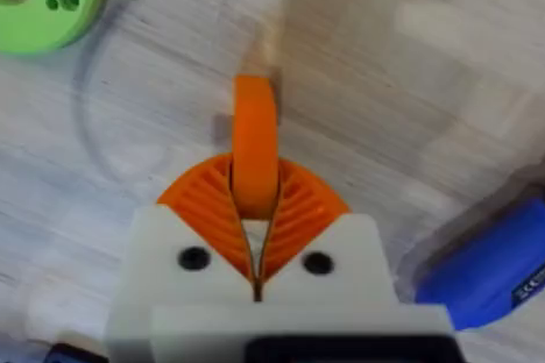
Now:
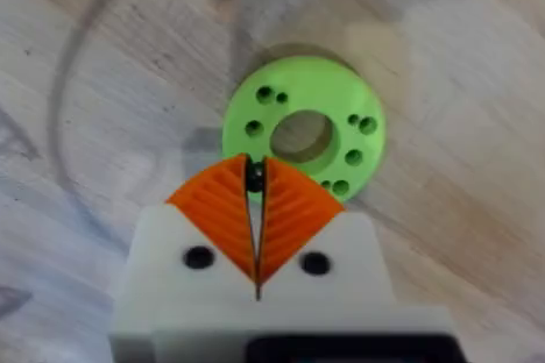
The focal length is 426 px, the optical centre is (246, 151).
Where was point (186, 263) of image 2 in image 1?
on the gripper
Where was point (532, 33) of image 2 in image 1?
out of view
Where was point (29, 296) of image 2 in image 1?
out of view
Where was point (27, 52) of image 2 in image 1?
out of view
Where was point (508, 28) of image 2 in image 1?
out of view
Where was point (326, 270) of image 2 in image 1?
on the gripper
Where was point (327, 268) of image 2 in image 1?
on the gripper
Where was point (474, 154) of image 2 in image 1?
out of view
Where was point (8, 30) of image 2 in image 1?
out of view
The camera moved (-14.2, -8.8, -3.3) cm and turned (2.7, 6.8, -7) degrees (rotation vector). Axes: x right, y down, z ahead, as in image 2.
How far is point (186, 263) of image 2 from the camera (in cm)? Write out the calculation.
Match in image 1: it moves with the camera, so can't triangulate
Depth ≈ 13.6 cm
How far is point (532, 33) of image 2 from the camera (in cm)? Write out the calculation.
Match in image 1: out of view, so can't triangulate
Depth ≈ 23.2 cm
